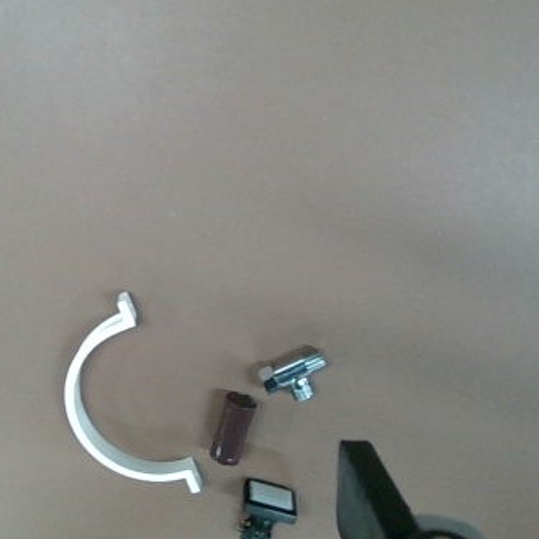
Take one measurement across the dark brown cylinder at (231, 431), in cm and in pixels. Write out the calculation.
Physical span ≈ 6.6 cm
Edge pixels: (222, 464), (243, 393)
Span in pixels = √((243 − 222)² + (464 − 393)²) = 74 px
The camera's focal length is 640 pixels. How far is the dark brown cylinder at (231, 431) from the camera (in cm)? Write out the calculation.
Distance from the camera = focal length × physical span / span in pixels = 640 × 6.6 / 74 = 57.1 cm
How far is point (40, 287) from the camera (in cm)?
58.3
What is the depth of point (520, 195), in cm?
54.7
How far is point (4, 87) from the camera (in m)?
0.551
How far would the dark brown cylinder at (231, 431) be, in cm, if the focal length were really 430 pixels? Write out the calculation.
Distance from the camera = focal length × physical span / span in pixels = 430 × 6.6 / 74 = 38.4 cm
